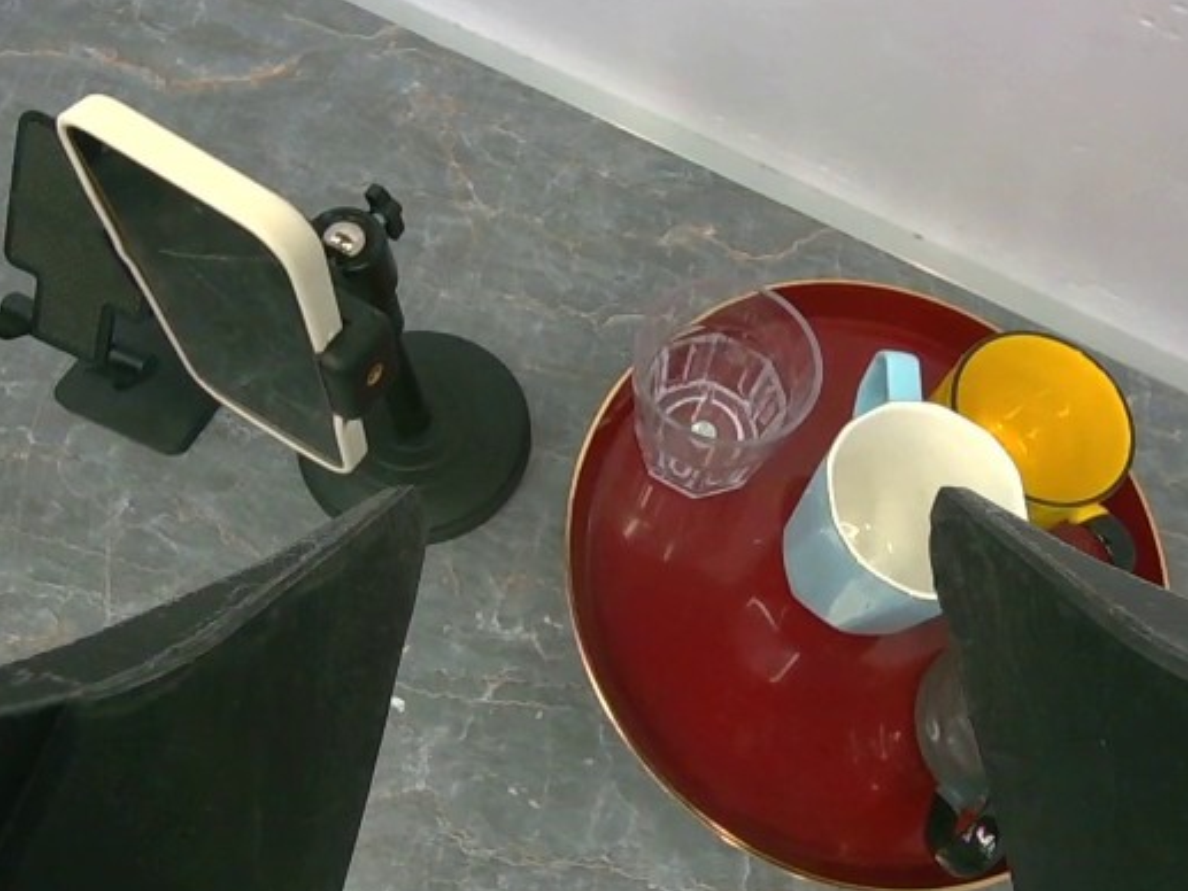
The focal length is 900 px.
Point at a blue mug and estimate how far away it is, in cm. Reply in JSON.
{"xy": [899, 513], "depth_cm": 42.5}
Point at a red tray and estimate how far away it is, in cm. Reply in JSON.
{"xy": [715, 690], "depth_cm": 41.6}
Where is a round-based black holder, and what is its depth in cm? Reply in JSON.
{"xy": [428, 439], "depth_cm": 43.2}
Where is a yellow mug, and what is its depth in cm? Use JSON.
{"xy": [1037, 423], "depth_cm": 44.9}
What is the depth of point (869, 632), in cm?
40.6
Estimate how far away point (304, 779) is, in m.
0.103
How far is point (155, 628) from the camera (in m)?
0.090
